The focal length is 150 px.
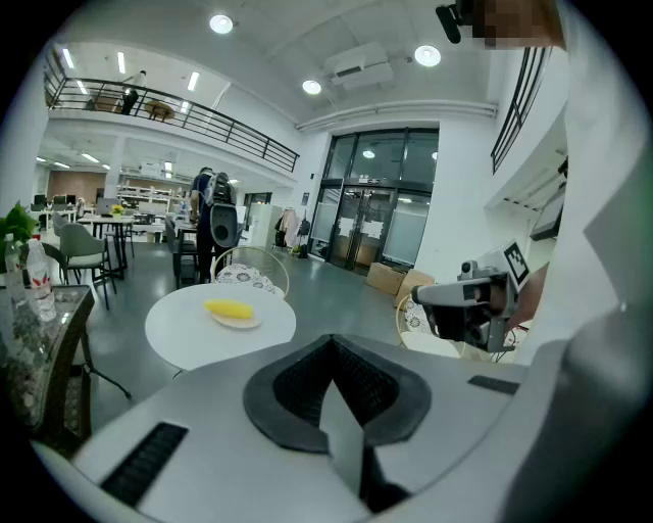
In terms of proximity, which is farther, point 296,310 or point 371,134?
point 371,134

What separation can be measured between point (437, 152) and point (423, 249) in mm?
2576

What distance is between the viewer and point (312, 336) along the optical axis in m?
1.49

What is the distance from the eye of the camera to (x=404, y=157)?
3.41 m

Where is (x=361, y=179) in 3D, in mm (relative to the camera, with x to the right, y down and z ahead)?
(930, -2301, 4055)

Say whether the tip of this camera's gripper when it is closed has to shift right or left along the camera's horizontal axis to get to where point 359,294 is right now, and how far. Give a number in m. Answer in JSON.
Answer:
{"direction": "right", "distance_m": 0.568}

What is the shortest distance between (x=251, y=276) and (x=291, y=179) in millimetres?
4765

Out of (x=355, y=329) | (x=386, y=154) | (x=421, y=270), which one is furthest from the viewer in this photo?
(x=386, y=154)

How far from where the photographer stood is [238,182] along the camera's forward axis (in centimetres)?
468.1

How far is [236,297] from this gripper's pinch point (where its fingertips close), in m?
0.61

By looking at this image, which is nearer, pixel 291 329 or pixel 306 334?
pixel 291 329

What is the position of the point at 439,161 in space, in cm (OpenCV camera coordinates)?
(251.9, -224.6, 273.3)

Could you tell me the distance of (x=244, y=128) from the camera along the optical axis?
3.31 m

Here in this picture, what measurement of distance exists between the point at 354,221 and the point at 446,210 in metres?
2.35

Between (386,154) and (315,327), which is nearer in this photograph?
(315,327)

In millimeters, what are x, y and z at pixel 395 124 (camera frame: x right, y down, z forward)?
(1822, -3739, 3231)

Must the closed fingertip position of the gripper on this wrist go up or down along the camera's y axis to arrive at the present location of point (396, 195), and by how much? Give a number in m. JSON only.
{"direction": "up", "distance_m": 1.710}

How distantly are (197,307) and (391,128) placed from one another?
5.44 metres

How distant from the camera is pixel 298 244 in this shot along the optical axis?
15.180ft

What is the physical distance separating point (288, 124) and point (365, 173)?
10.556 feet

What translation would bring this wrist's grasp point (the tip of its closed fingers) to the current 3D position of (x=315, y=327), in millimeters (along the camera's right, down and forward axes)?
(-157, 708, 1547)

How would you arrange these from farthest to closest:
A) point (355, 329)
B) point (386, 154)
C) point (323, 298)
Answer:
point (386, 154)
point (323, 298)
point (355, 329)

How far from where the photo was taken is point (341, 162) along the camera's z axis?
4.43 metres

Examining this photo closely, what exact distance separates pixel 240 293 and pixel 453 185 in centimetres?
407.7

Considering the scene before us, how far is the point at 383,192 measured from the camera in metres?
3.81

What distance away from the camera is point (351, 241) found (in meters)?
4.35

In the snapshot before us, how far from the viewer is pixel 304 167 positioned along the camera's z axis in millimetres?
4705
